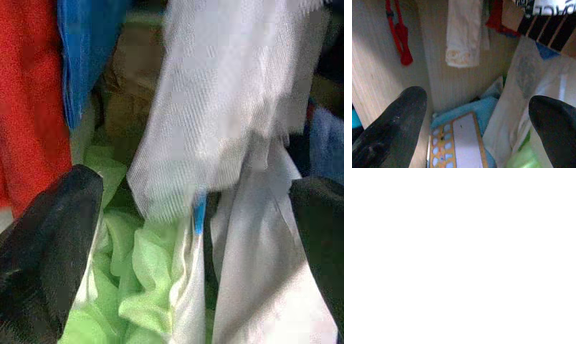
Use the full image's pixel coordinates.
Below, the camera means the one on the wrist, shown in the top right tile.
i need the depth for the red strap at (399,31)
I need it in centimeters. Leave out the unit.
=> 35.0
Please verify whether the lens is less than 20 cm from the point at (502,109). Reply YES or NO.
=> NO
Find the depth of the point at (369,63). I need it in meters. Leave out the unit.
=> 0.288
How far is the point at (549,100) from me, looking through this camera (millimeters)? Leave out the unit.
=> 84
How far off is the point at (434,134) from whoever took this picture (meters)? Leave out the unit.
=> 0.625
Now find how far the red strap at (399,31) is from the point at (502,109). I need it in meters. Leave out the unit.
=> 0.348
